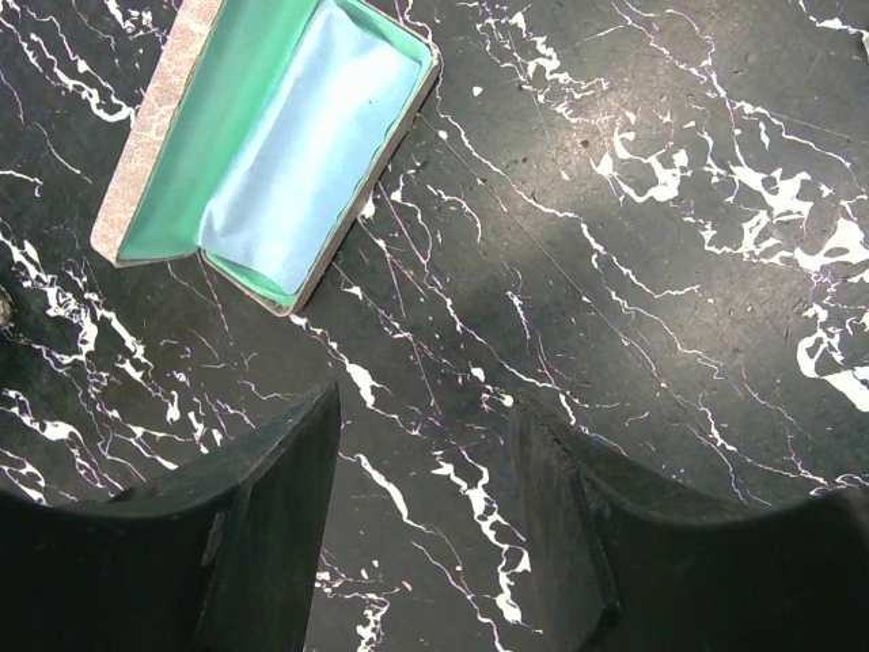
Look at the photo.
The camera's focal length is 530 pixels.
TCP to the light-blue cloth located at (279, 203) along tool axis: 15.7 centimetres
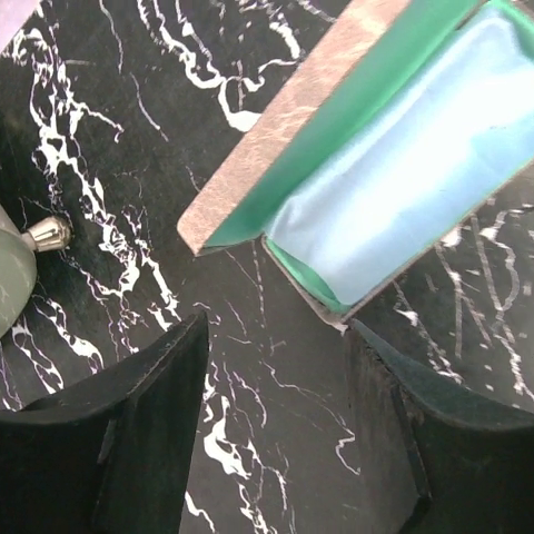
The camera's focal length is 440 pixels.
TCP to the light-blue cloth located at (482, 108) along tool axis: 10.4 centimetres
